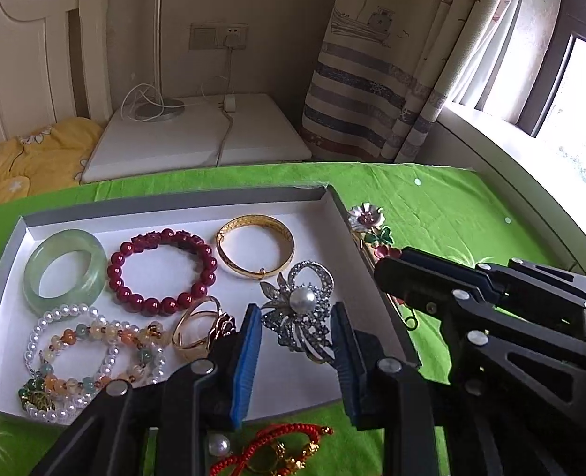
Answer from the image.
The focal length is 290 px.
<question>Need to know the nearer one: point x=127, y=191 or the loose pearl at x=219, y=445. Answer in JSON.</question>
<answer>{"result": "loose pearl at x=219, y=445"}</answer>
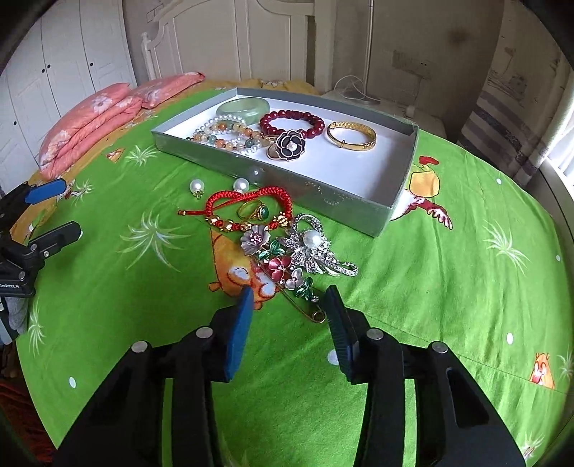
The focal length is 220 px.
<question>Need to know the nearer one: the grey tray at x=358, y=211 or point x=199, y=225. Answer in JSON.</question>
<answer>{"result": "grey tray at x=358, y=211"}</answer>
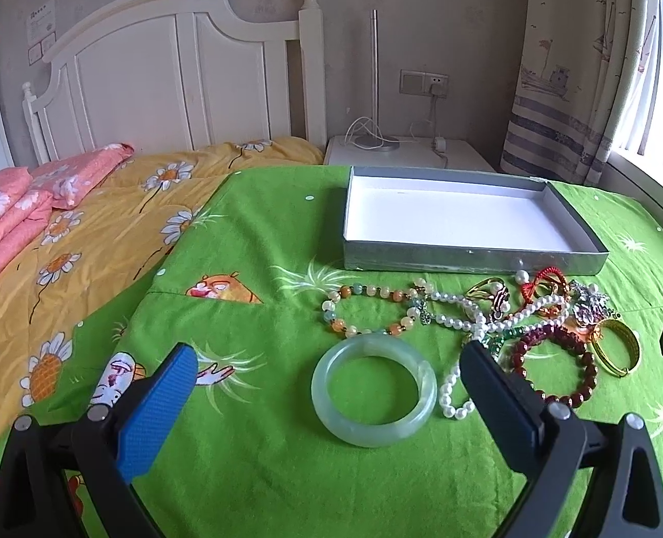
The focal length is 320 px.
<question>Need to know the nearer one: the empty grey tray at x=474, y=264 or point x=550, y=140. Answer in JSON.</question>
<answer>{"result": "empty grey tray at x=474, y=264"}</answer>
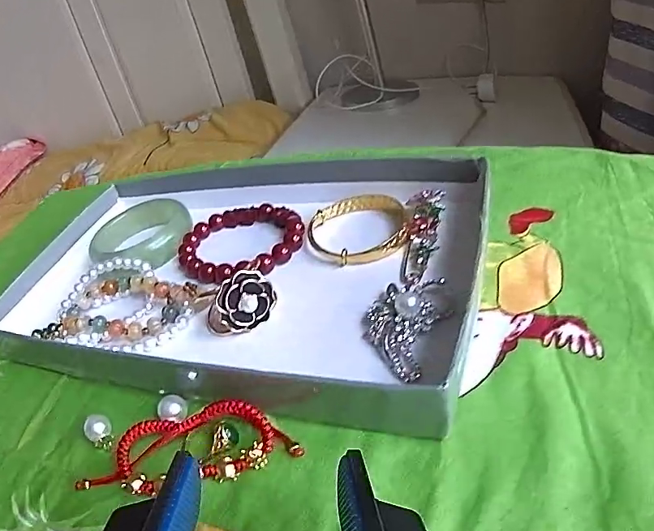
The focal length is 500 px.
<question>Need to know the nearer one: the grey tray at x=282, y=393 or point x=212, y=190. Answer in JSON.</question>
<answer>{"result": "grey tray at x=282, y=393"}</answer>
